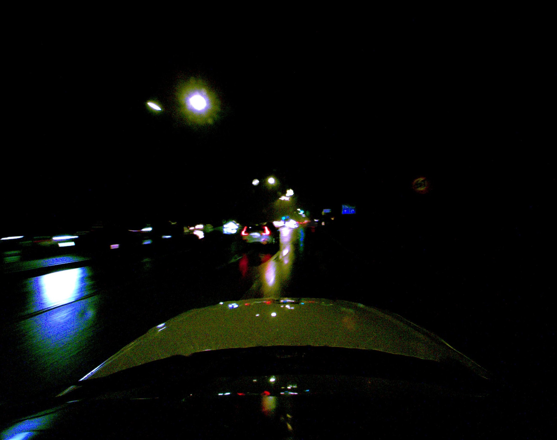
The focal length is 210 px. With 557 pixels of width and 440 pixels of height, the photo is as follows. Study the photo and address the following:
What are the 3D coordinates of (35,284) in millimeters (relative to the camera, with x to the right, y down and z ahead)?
(-5826, 1540, 4921)

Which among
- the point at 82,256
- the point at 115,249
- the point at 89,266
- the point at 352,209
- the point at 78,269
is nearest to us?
the point at 78,269

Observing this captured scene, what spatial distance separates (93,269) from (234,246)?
274 inches

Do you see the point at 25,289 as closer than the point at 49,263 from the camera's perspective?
Yes

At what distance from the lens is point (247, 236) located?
11.2 m

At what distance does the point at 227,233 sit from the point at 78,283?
17.6 metres

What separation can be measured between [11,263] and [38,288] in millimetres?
3574

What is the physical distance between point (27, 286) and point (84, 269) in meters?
1.88

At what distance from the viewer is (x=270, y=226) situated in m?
11.2

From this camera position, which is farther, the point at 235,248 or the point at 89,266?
the point at 235,248

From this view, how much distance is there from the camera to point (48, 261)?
6955 mm

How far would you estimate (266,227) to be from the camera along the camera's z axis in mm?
11413

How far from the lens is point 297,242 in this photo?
49.0 ft

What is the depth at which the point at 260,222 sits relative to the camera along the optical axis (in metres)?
12.1

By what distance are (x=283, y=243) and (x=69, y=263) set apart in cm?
1048

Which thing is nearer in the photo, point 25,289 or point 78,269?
point 25,289

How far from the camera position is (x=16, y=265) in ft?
21.0

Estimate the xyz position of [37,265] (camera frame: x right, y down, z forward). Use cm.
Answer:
(-756, 143, 644)

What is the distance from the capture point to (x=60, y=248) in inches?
385

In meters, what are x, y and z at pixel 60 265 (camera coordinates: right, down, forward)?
(-7.17, 1.49, 6.72)

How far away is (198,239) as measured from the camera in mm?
16199

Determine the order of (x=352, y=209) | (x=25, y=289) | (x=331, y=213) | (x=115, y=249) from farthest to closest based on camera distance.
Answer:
(x=331, y=213)
(x=352, y=209)
(x=115, y=249)
(x=25, y=289)

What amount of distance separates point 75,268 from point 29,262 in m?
1.63
